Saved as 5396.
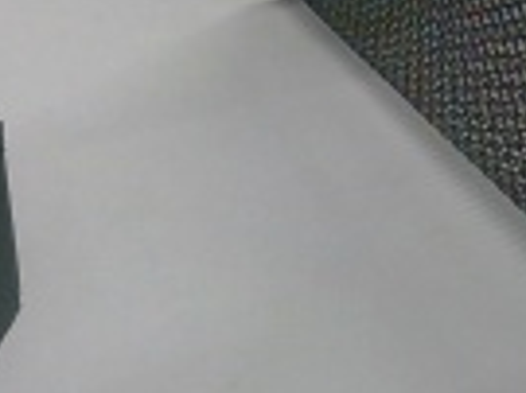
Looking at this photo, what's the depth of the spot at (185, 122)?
0.255 meters
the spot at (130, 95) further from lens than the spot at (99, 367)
Yes
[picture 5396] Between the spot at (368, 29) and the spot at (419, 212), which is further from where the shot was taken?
The spot at (368, 29)
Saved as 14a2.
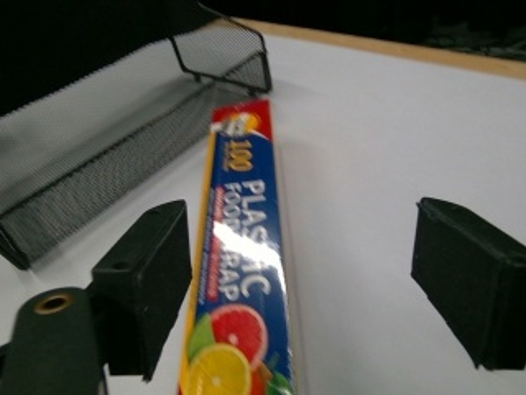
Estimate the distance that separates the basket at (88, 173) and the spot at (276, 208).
0.170 meters
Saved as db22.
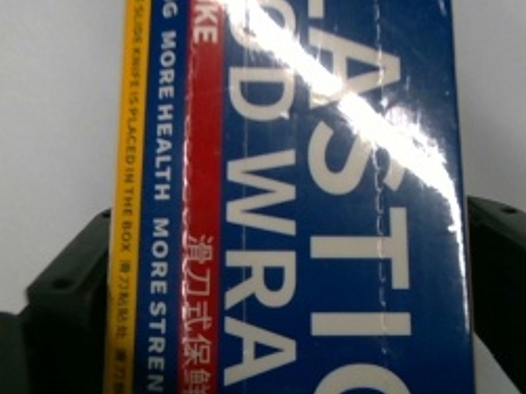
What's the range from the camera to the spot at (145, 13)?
0.069 meters
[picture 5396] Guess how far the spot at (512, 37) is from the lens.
0.284 meters
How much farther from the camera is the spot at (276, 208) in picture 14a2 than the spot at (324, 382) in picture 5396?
0.040 meters
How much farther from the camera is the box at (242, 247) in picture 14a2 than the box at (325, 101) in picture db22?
0.133 meters
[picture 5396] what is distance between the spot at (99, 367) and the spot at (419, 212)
0.091 meters
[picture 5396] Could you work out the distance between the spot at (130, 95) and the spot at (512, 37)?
0.129 meters
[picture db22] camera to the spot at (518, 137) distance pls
0.124 meters
